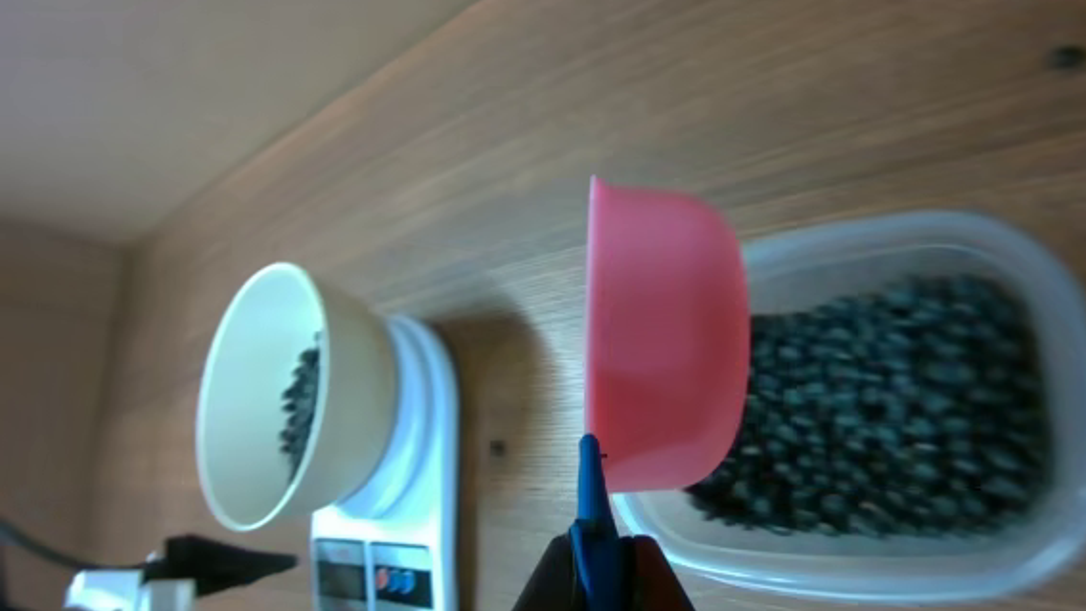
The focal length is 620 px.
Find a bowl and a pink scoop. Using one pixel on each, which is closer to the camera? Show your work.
Bowl: at (288, 309), depth ≈ 44.2 cm
Pink scoop: at (665, 269), depth ≈ 13.1 cm
Depths: 13.1 < 44.2
Closer: pink scoop
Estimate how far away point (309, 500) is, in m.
0.36
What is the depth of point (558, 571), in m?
0.08
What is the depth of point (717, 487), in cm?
25.8
